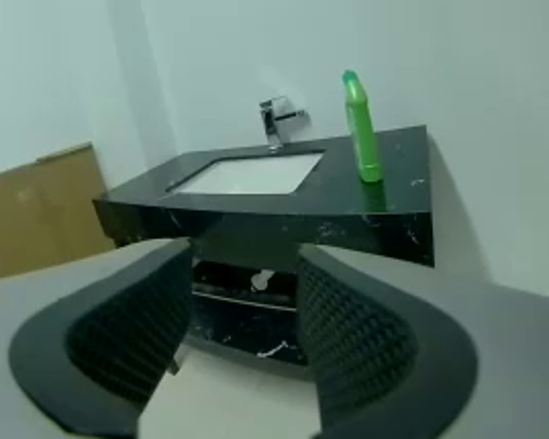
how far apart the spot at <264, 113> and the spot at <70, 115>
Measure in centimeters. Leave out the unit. 92
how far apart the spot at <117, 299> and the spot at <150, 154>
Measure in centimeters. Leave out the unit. 125
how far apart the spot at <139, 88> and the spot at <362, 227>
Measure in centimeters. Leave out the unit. 104
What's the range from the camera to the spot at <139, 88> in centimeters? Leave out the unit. 111
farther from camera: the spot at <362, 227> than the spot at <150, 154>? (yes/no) No
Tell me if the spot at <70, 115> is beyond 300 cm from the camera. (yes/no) No
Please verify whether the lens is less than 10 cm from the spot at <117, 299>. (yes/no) Yes
